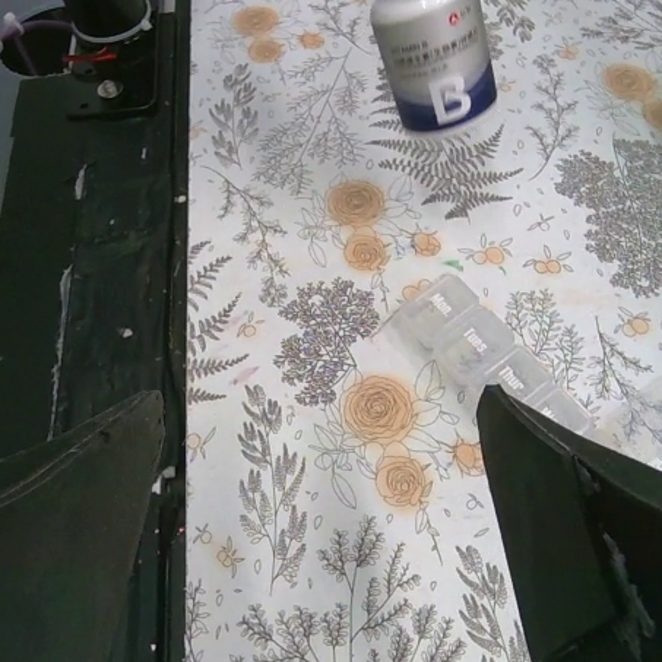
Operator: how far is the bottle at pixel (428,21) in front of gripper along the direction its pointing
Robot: 179 mm
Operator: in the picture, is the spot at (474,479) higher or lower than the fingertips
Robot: lower
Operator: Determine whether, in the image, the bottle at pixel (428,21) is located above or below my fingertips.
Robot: above
